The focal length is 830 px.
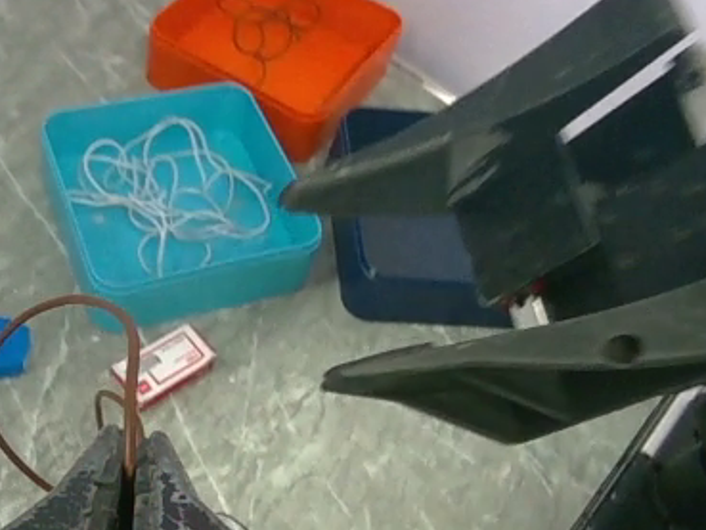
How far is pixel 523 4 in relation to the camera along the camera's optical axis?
0.837m

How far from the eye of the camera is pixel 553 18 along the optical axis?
0.831 metres

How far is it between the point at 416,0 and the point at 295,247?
382mm

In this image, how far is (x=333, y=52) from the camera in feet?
2.838

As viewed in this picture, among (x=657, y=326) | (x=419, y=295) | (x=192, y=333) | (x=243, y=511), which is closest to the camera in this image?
(x=657, y=326)

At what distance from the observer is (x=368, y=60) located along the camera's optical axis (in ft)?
2.582

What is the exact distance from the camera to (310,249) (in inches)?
25.16

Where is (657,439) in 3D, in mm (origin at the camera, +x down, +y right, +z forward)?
(136, 228, 687)

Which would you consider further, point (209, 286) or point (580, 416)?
point (209, 286)

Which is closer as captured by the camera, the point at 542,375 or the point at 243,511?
the point at 542,375

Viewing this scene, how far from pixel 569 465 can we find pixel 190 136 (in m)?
0.411

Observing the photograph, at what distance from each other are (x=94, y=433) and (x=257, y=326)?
15.6 cm

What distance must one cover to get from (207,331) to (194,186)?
0.465 feet

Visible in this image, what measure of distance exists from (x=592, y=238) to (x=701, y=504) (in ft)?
1.295

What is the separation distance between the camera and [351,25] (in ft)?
2.837

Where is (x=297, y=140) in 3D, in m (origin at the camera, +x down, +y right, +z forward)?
(-0.108, -0.051, 0.739)

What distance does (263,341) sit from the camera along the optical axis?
641 millimetres

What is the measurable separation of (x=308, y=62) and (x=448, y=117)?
0.605 meters

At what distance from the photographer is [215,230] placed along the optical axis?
0.685 meters

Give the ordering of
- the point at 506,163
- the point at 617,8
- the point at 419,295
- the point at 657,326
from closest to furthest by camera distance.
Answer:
1. the point at 657,326
2. the point at 617,8
3. the point at 506,163
4. the point at 419,295

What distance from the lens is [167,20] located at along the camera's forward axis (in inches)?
30.59

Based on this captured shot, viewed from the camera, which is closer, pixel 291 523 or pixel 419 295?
pixel 291 523

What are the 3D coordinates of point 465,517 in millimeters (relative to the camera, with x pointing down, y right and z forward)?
(179, 78, 600)
